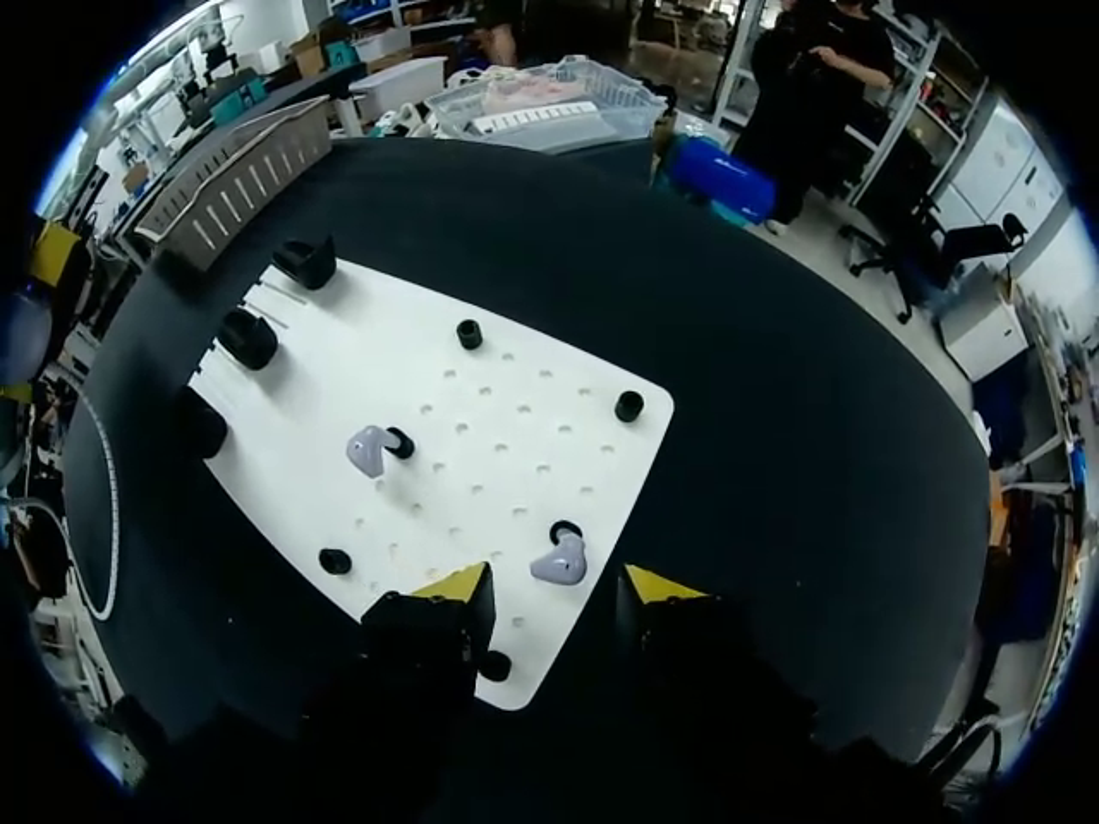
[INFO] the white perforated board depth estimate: 15 cm
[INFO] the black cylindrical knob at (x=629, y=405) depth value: 15 cm
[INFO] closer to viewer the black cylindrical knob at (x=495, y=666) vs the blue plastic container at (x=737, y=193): the black cylindrical knob
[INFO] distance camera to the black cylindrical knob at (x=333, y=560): 12 cm
